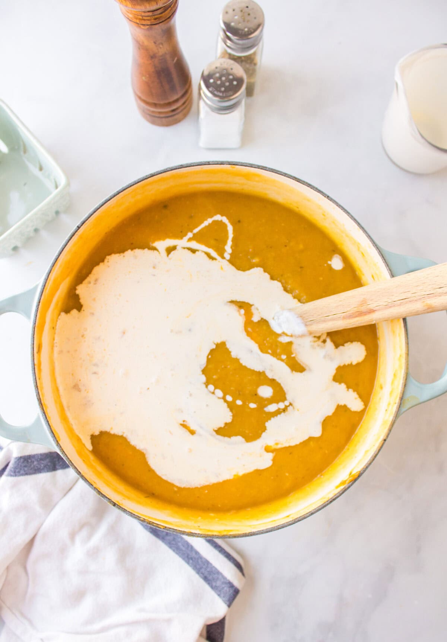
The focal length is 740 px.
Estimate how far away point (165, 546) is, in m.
0.609
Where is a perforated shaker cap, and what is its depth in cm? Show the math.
Position in the image: (223, 85)
Edge pixels: (221, 112), (224, 58)
Apparent span = √((224 - 221)² + (112 - 58)²) = 54 px
Physical span ≈ 4.1 cm
Depth = focal length × physical span / apparent span = 740 × 4.1 / 54 = 56.2 cm
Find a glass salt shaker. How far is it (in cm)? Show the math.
Position in the image: (221, 105)
Edge pixels: (218, 148), (224, 58)
Apparent span = √((224 - 218)² + (148 - 58)²) = 90 px
Physical span ≈ 6.9 cm
Depth = focal length × physical span / apparent span = 740 × 6.9 / 90 = 56.7 cm
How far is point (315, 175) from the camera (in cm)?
62.0
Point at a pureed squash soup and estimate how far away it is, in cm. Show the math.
Position in the image: (211, 352)
Edge pixels: (157, 203), (265, 501)
Apparent span = √((265 - 157)² + (501 - 203)²) = 317 px
Physical span ≈ 24.9 cm
Depth = focal length × physical span / apparent span = 740 × 24.9 / 317 = 58.1 cm
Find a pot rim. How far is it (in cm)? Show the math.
Position in the image: (48, 425)
Edge pixels: (164, 171), (244, 535)
Apparent span = √((244 - 164)² + (535 - 171)²) = 373 px
Physical span ≈ 27.5 cm
Depth = focal length × physical span / apparent span = 740 × 27.5 / 373 = 54.6 cm
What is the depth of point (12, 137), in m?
0.614
